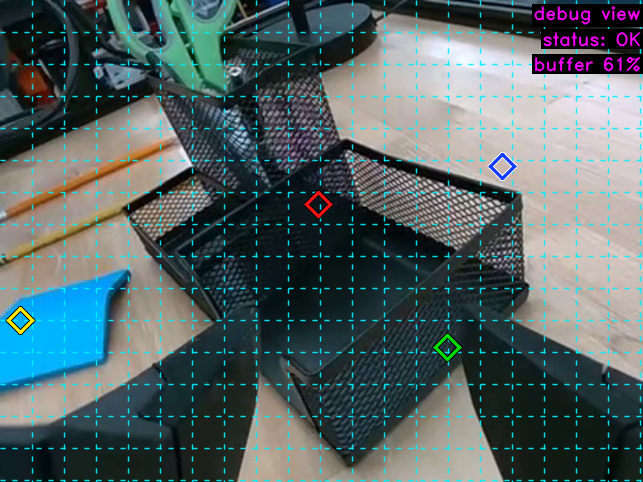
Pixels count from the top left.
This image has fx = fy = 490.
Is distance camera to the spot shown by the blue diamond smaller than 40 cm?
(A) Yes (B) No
A

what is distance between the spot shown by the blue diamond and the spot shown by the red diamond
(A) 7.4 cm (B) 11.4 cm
B

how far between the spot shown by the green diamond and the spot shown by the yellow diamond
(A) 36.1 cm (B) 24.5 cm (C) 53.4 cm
B

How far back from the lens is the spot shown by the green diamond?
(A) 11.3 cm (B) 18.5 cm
B

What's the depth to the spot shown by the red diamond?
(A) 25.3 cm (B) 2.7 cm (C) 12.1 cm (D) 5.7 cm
A

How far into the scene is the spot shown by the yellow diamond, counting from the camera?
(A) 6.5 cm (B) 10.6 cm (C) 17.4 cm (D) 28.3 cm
D

